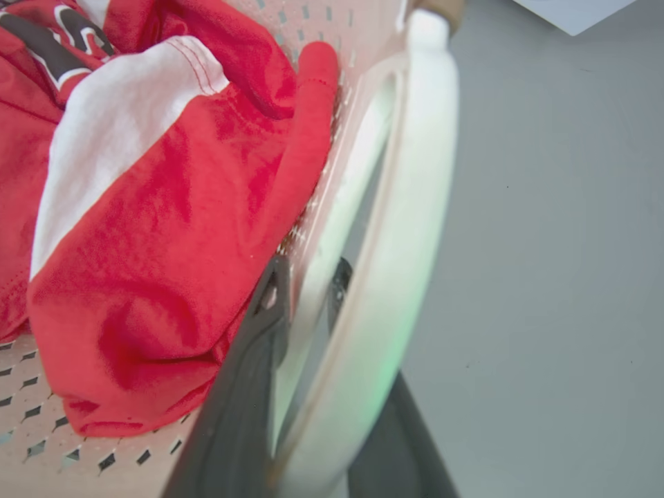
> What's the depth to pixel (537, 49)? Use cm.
49 centimeters
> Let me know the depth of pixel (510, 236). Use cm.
48 centimeters
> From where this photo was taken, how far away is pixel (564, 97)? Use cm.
50 centimeters
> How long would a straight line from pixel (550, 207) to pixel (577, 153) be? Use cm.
9 centimeters
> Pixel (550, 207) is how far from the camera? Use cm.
50 centimeters
